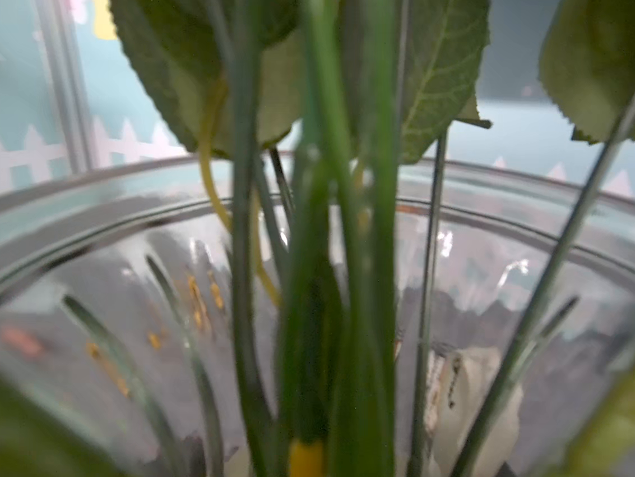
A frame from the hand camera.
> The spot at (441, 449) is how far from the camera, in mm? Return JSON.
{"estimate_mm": 212}
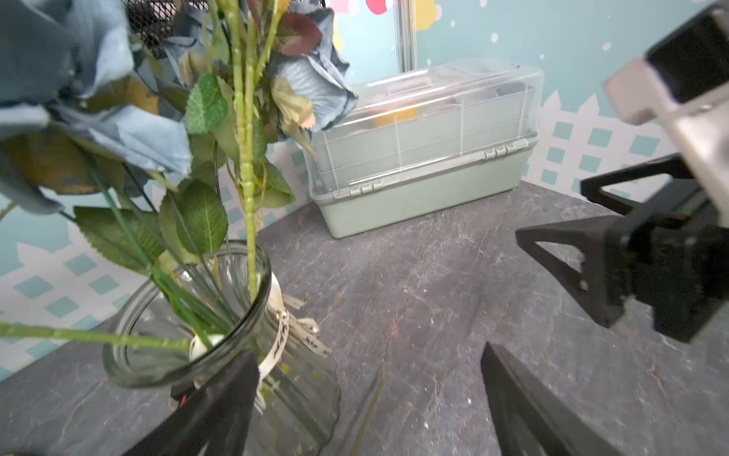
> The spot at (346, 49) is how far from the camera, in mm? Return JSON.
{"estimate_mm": 597}
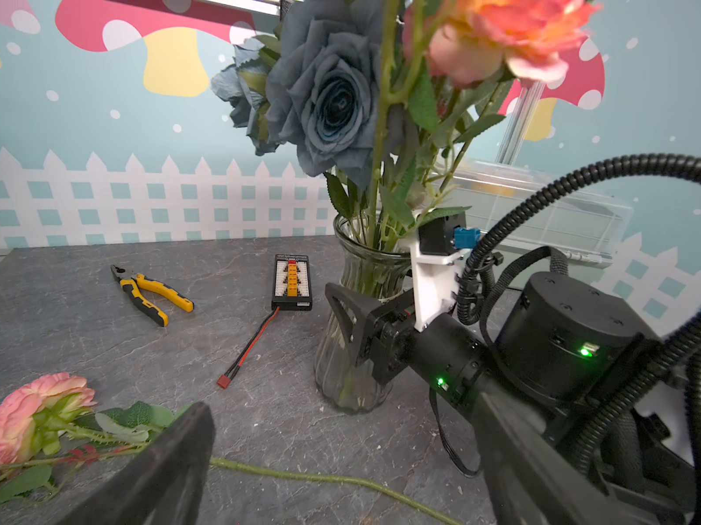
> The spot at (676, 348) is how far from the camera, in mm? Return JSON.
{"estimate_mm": 150}
